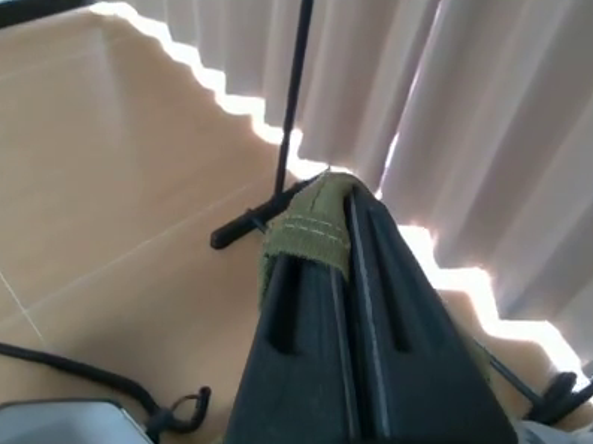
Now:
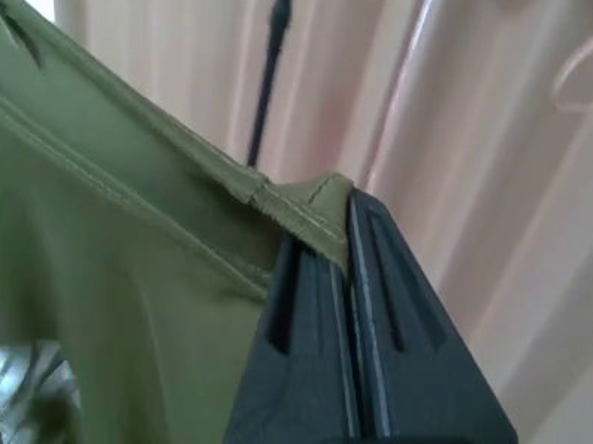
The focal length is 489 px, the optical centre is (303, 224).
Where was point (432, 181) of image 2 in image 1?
[516, 15]
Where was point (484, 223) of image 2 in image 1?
[573, 61]
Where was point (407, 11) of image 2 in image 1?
out of view
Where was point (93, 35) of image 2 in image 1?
out of view
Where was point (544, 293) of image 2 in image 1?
out of view
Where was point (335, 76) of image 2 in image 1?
out of view
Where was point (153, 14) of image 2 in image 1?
out of view
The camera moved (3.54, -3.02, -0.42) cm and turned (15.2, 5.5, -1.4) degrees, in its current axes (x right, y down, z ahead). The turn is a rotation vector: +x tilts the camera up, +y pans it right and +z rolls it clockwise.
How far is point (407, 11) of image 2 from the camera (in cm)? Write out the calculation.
In image 1: out of view, so can't triangulate
Depth ~ 75.5 cm
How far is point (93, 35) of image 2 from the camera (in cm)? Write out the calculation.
In image 1: out of view, so can't triangulate
Depth ~ 130.6 cm
